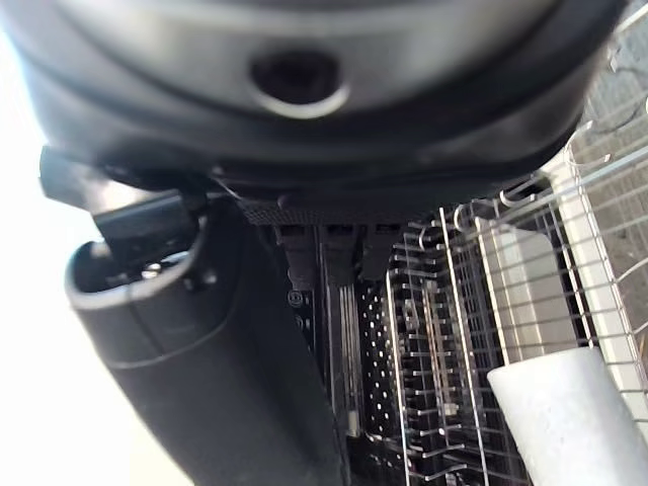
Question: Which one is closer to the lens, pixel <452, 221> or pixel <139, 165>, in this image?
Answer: pixel <139, 165>

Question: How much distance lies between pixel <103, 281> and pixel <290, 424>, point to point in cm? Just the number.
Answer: 5

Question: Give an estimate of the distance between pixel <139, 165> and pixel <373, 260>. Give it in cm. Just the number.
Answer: 9

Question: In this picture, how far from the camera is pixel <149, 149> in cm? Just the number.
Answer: 5

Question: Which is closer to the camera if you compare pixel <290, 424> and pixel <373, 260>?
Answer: pixel <290, 424>

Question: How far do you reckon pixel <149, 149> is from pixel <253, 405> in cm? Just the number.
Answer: 5

